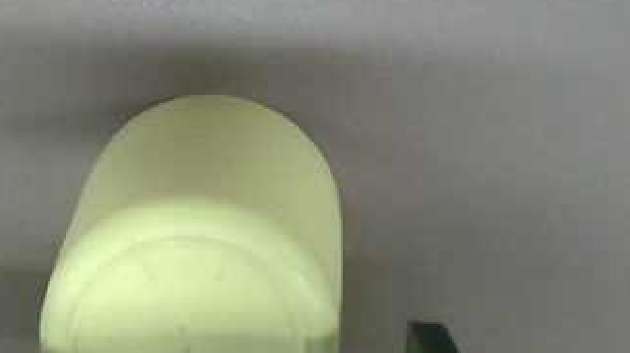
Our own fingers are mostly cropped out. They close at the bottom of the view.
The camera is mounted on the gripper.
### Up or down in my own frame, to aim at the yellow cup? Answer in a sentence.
Go up to aim at the yellow cup.

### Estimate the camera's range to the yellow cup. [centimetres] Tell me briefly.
Roughly 13.4 centimetres.

